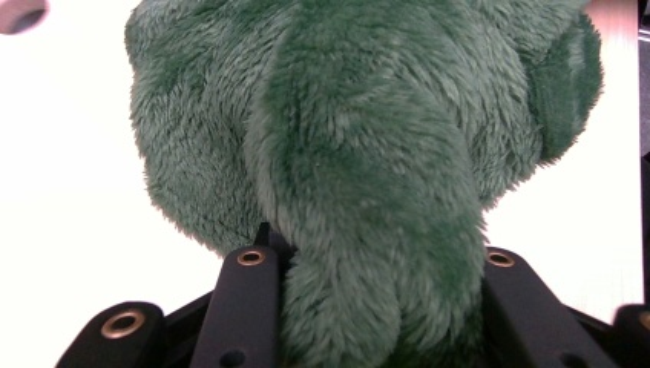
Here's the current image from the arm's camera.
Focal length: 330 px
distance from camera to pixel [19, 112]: 10.2 in
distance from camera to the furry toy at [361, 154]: 2.7 in
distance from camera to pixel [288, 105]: 2.9 in
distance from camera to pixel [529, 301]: 2.4 in
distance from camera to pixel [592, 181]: 9.1 in
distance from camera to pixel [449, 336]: 2.5 in
